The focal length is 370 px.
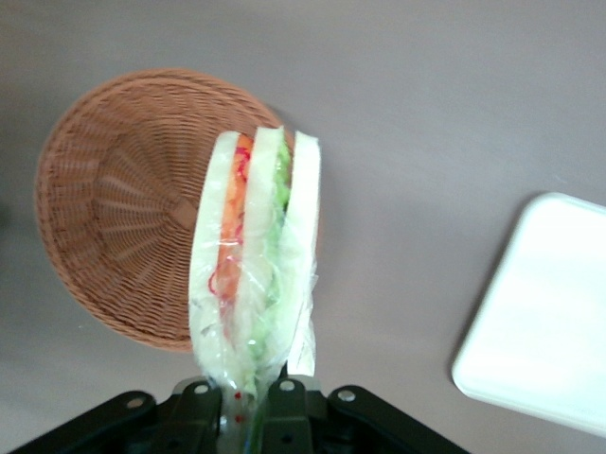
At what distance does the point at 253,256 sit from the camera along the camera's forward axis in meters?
0.137

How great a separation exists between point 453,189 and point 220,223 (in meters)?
0.338

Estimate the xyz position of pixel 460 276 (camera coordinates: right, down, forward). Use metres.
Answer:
(0.185, 0.054, 0.438)

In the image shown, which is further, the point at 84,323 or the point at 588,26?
the point at 84,323

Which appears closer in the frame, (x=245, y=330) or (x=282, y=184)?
(x=245, y=330)

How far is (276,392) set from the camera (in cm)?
11.3

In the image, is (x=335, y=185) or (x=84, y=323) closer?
(x=335, y=185)

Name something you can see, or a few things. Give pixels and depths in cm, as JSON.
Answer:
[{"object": "basket", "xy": [115, 202], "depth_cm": 41.5}, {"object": "sandwich", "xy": [255, 260], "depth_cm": 13.6}]

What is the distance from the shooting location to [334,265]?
0.440m

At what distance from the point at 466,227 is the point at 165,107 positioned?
1.167 feet

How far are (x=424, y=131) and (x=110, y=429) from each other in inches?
15.32

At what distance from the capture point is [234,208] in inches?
5.81

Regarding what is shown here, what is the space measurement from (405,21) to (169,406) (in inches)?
15.89

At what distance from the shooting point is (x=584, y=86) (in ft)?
1.260

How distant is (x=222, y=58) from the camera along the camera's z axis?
388 millimetres

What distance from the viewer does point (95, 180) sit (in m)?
0.409

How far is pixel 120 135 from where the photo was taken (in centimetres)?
39.5

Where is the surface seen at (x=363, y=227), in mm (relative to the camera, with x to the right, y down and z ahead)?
(67, -5, 428)
